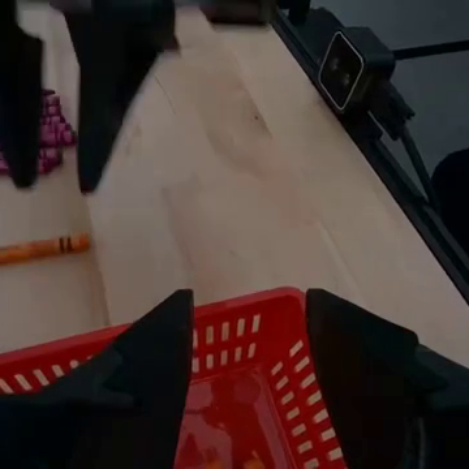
Distance from the claw tips to the red basket @ column 255, row 412 is estimated at 11.4 cm.
The crayon @ column 67, row 245 lies to the gripper's left.
The forward distance from the fingertips along the gripper's pointing direction to the crayon @ column 67, row 245 is 13.7 cm.
